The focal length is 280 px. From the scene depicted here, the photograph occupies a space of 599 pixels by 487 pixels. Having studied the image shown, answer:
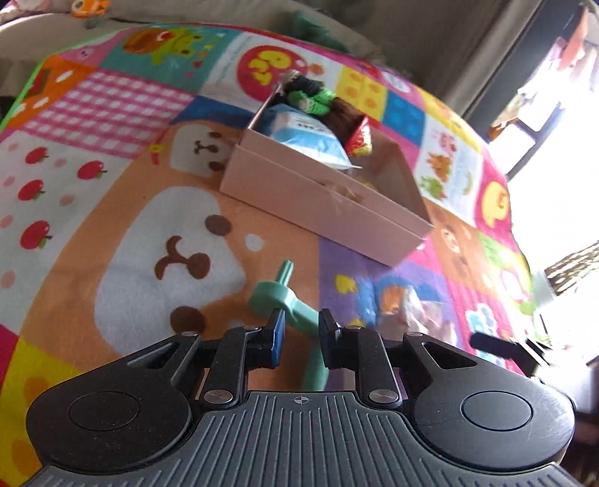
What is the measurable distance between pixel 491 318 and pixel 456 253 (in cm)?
12.4

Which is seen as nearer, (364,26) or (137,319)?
(137,319)

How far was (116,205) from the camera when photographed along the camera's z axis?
0.621ft

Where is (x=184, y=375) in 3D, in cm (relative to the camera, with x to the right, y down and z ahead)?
(-3.4, 3.7, 7.0)

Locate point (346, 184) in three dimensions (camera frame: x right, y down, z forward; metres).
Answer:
(0.038, -0.053, 0.226)

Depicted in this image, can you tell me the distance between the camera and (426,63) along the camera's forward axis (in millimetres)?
963

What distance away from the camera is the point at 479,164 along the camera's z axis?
544 mm

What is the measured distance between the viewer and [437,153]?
1.636 feet

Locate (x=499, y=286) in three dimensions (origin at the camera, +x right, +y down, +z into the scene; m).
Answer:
(0.380, 0.074, 0.435)

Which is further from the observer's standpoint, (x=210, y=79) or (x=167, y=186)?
(x=210, y=79)

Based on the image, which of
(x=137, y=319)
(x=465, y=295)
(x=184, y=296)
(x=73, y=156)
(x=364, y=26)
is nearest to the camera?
(x=137, y=319)

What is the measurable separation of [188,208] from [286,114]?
128mm

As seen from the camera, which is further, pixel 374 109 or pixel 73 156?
pixel 374 109

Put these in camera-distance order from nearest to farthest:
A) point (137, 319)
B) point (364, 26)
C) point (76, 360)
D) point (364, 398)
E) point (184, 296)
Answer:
1. point (364, 398)
2. point (76, 360)
3. point (137, 319)
4. point (184, 296)
5. point (364, 26)

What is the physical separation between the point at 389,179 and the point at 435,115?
296 mm

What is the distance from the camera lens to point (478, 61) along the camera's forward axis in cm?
64.7

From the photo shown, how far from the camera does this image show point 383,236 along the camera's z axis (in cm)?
26.2

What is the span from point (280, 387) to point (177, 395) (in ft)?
0.387

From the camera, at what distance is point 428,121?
0.495m

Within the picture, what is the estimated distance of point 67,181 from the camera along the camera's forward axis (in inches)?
7.24

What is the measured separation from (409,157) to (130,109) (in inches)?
18.39

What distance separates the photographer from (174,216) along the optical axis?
0.671ft

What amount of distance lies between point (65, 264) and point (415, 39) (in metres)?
1.448
